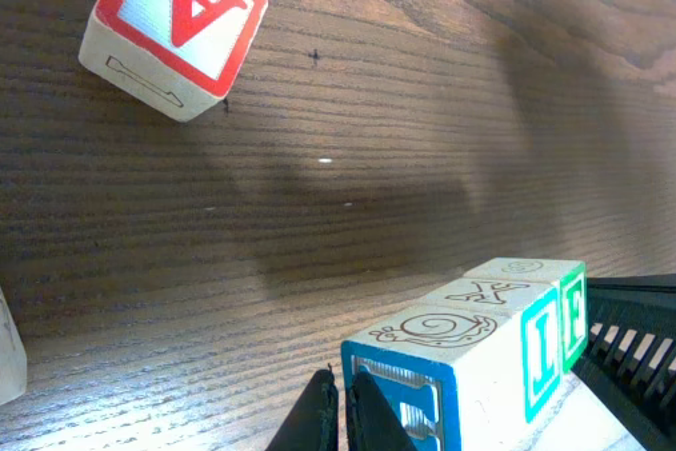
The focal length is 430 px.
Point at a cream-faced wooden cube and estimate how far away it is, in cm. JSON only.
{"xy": [164, 47], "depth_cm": 9.0}
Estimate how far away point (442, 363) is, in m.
0.084
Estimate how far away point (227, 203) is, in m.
0.131
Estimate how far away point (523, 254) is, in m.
0.225
